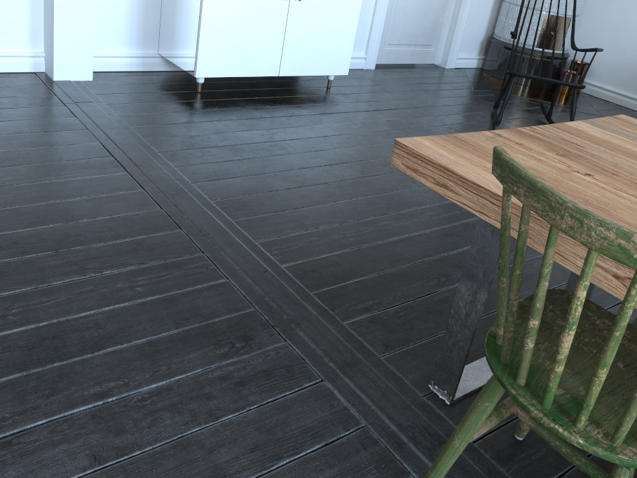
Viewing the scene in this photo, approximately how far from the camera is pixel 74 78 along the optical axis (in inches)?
140

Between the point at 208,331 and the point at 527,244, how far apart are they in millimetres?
1000

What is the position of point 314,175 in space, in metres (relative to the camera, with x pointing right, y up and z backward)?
(-0.02, 0.30, -2.92)

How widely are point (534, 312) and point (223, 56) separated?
120 inches

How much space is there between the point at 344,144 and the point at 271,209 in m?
0.99

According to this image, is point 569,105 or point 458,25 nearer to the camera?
point 569,105

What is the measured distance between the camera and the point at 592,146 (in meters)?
1.56

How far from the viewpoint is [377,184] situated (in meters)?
2.95

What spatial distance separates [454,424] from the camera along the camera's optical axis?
5.40 ft

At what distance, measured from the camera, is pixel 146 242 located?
2.15 m

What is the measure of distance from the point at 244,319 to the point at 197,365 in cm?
25

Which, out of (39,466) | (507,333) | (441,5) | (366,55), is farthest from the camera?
(441,5)

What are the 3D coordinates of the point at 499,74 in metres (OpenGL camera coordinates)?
(1.72, 1.55, -5.70)

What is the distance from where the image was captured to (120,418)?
58.2 inches

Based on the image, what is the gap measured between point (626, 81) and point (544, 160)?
4.86 metres

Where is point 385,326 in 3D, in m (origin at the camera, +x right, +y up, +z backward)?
(0.21, -0.27, -1.97)

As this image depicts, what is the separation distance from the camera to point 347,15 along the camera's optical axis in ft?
13.3

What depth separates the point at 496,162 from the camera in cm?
104

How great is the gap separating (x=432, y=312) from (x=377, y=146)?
5.11ft

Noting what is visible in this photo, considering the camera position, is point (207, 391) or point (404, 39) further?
point (404, 39)

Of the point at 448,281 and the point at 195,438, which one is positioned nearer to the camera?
the point at 195,438

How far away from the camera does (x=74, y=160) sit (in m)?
2.62

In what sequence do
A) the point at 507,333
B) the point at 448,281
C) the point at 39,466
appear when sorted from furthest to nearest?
the point at 448,281
the point at 39,466
the point at 507,333
